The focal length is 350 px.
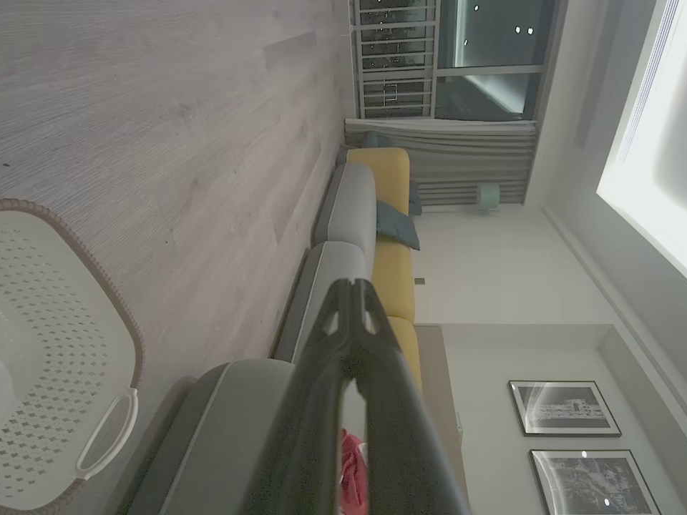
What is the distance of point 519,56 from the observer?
3968 mm

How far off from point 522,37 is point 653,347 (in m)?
3.582

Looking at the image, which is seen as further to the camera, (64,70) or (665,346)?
(665,346)

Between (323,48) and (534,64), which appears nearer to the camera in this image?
(323,48)

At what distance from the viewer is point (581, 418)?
2155 mm

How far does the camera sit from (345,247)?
80.88 inches

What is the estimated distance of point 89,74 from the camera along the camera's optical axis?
587 millimetres

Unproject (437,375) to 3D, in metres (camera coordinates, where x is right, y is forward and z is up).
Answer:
(0.619, 2.295, -0.777)

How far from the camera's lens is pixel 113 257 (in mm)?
649

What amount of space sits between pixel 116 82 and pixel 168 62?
0.639 feet

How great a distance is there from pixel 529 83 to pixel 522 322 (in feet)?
10.591

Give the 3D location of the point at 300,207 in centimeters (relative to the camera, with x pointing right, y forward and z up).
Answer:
(-24.5, 199.9, 28.7)

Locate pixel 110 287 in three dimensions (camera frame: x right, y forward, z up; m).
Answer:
(-0.289, 0.443, -0.038)

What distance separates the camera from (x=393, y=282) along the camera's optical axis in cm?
269.3

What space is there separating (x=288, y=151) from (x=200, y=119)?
85.9 cm

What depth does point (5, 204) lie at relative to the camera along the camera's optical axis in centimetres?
32.6

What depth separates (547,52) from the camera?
3.736 metres

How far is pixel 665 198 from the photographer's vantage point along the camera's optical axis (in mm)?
2757

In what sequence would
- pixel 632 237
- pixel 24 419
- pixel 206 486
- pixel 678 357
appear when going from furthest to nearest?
pixel 632 237
pixel 678 357
pixel 206 486
pixel 24 419

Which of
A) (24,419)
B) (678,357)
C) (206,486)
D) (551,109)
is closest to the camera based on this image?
(24,419)

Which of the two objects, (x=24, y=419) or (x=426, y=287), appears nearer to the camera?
(x=24, y=419)

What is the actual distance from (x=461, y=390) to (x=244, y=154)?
209.1 cm

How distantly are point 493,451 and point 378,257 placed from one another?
1595mm
